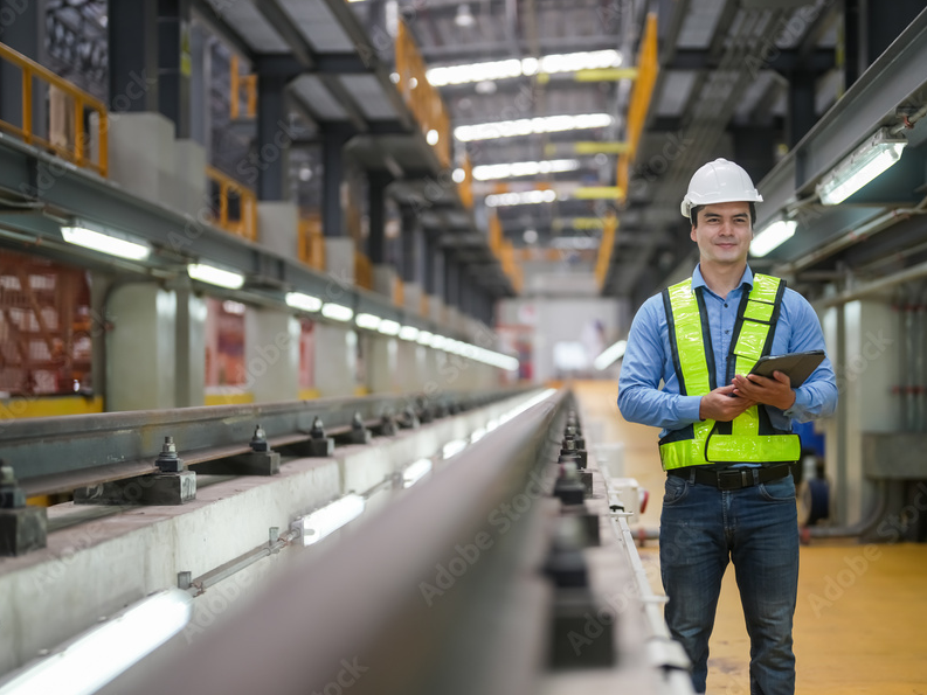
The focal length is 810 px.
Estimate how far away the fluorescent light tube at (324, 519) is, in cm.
443.8
